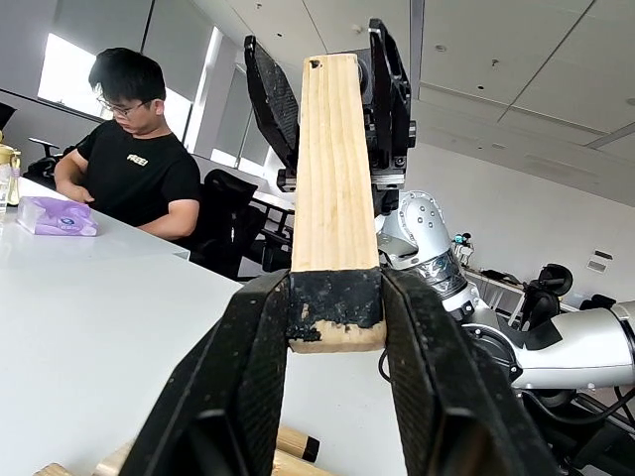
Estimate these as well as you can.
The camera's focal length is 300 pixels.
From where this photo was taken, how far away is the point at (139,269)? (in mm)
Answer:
640 mm from the camera.
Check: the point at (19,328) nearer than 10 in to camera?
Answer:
no
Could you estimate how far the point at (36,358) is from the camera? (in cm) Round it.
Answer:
Depth: 33 cm.
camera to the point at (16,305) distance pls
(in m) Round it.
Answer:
The point at (16,305) sits about 0.40 m away.
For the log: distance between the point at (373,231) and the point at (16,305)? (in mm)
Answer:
Straight line: 526 mm.
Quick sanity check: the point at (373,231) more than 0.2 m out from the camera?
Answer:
no
